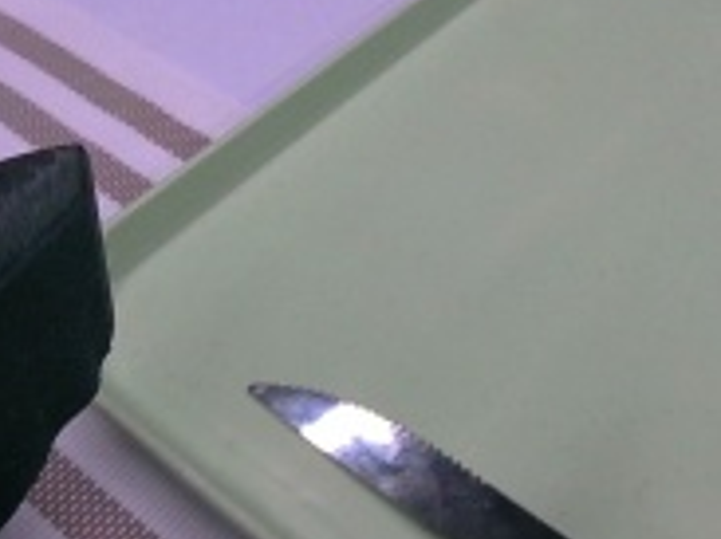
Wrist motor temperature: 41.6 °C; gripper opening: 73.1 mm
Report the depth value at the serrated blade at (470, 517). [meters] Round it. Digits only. 0.17
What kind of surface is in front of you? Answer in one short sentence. It is a pale green, tray-like surface resting on a striped cloth.
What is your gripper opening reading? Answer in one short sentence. Your gripper opening reads 73.1 mm.
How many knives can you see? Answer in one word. One
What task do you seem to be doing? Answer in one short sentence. You seem to be either picking up or putting down a knife.
